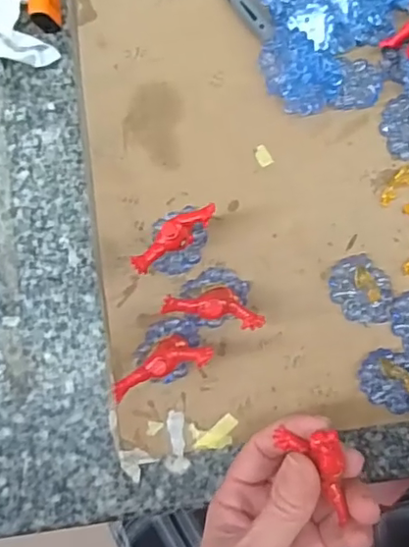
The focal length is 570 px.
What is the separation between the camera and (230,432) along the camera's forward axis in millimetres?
320

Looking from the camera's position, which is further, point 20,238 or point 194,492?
point 20,238

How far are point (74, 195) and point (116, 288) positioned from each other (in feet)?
0.220

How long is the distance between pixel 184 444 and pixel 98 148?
17.8 centimetres

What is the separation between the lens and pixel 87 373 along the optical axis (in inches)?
13.57

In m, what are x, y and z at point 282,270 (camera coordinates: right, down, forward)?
(0.045, -0.002, 0.320)

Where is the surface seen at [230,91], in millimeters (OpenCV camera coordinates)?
(16, -109, 334)

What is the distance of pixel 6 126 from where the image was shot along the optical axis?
0.369 meters

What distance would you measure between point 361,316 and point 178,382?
0.109m

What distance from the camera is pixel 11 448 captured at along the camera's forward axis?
0.350m

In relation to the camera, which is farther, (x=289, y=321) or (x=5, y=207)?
(x=5, y=207)

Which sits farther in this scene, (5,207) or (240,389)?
(5,207)

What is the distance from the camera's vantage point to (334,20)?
12.25 inches

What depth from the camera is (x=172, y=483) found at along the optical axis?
1.079 ft

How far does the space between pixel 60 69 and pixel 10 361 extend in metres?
0.183

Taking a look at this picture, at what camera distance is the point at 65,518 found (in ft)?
1.113

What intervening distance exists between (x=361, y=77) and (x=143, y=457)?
24.9cm

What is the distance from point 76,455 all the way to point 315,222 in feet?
0.626

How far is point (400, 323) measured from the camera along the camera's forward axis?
303 mm

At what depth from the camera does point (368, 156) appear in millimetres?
315

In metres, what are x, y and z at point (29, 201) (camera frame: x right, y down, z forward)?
(-0.107, -0.045, 0.362)
